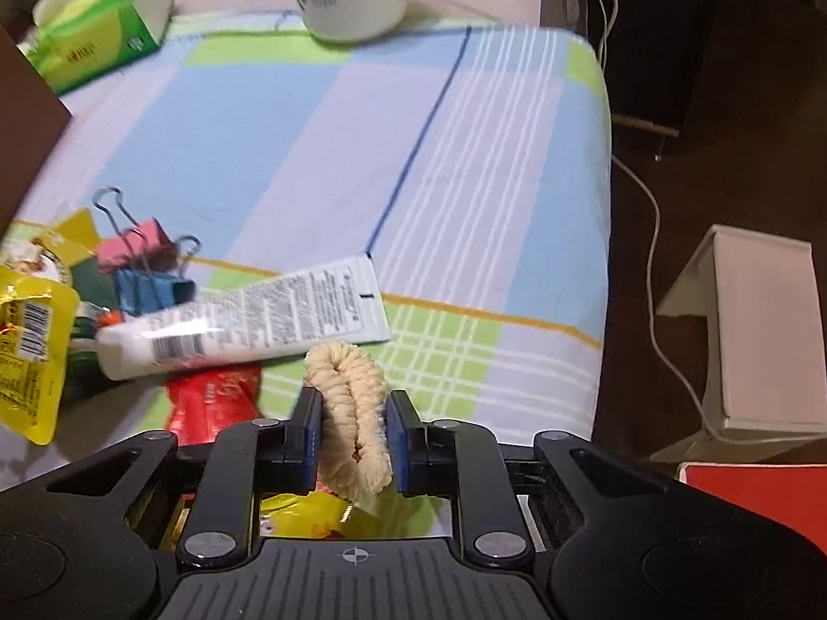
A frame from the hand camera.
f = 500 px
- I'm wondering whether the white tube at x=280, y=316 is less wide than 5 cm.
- Yes.
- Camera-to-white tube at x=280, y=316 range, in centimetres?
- Around 22.4 cm.
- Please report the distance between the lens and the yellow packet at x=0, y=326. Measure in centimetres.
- Around 17.4 cm.
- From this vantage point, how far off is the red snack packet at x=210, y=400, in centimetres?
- Around 19.3 cm.
